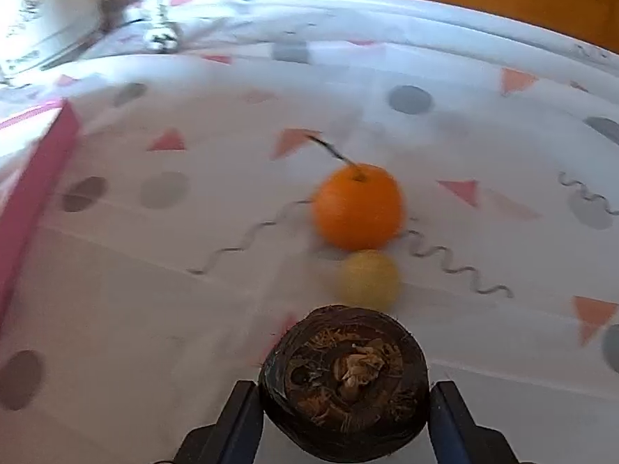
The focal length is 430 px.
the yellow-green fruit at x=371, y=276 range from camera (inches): 6.5
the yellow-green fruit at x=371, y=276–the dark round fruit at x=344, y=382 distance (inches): 2.5
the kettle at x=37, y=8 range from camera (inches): 11.9
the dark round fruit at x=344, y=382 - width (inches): 1.8
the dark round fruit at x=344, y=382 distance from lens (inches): 4.3
